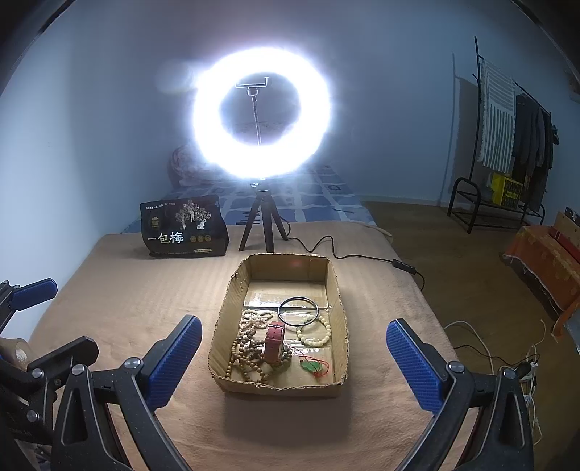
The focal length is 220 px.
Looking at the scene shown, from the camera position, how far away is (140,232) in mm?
662

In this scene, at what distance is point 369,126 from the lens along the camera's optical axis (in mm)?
1469

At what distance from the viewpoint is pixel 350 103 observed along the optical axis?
53.88 inches

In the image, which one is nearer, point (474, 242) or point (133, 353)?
point (133, 353)

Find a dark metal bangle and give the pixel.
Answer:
[298, 307]

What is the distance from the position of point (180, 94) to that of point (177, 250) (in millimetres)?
1241

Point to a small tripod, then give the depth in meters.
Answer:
[267, 219], 0.491 meters

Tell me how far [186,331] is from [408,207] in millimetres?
2002

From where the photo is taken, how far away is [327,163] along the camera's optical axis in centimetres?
163.2

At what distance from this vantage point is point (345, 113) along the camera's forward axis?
141.7 cm

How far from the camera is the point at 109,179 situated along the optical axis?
0.629 metres

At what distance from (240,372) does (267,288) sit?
18.5 centimetres

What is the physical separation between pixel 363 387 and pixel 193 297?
354 mm

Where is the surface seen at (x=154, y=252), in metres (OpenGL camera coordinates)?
(-0.375, -0.002, -0.533)

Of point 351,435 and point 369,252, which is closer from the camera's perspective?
point 351,435

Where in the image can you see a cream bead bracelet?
(314, 330)

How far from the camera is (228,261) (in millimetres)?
529

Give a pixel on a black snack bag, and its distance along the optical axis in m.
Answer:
(184, 226), 0.513 m

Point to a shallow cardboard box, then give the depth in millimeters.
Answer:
(334,291), 373 millimeters

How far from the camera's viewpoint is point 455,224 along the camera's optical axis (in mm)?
1472

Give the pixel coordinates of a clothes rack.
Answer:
[477, 121]

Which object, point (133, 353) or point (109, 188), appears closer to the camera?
point (133, 353)

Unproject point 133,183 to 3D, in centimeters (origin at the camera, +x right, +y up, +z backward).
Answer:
(-71.7, 31.0, -79.5)
